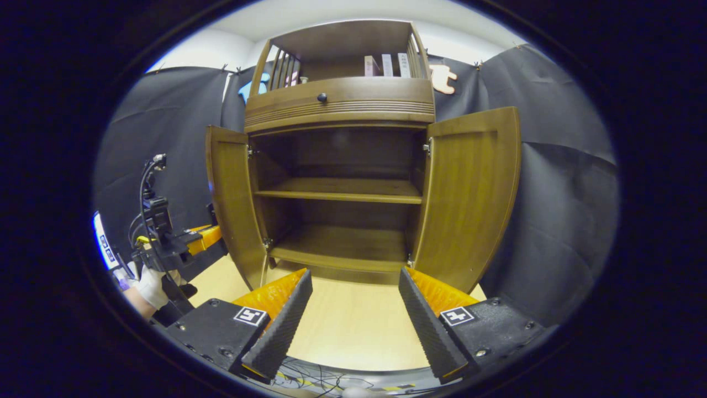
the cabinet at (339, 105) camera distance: 36 cm
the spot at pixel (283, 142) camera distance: 62 cm
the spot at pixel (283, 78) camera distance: 45 cm
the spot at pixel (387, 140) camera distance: 65 cm
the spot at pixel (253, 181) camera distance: 45 cm
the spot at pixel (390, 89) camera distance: 34 cm
